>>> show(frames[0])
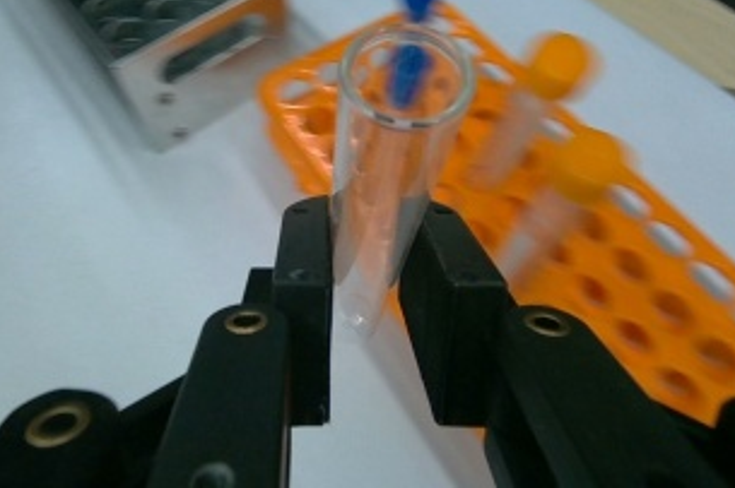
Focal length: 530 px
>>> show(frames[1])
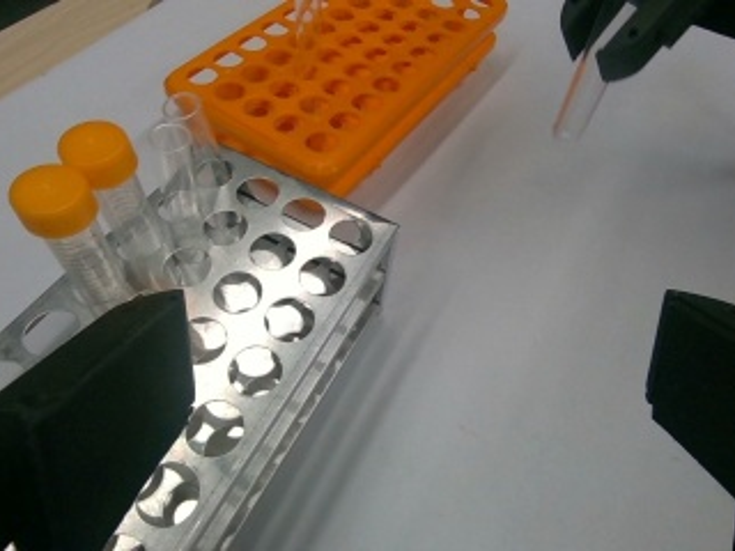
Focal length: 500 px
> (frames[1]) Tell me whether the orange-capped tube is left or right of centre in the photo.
Left.
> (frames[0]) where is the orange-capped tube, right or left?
Right.
